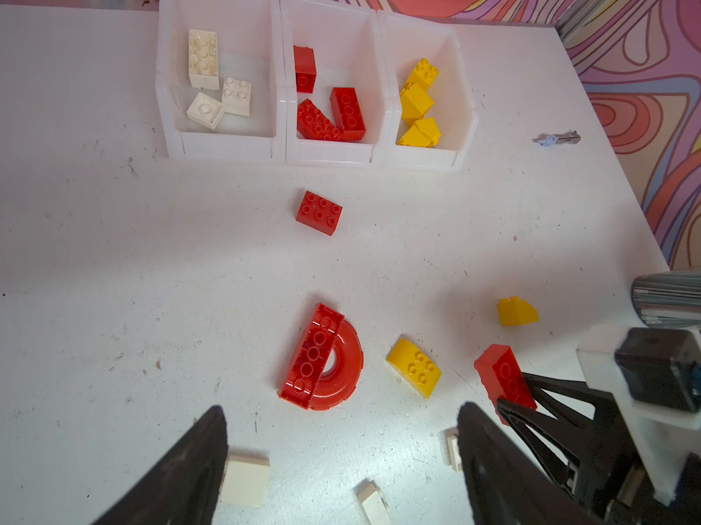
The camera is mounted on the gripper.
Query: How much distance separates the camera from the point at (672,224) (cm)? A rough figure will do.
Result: Roughly 58cm.
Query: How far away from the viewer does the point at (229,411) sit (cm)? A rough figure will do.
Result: Roughly 29cm.
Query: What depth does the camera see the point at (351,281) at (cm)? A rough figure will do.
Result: Roughly 36cm.
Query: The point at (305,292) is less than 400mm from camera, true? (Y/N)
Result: Y.
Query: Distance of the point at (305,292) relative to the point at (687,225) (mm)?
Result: Roughly 709mm.
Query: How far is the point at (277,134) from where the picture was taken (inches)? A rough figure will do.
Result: Roughly 12in.
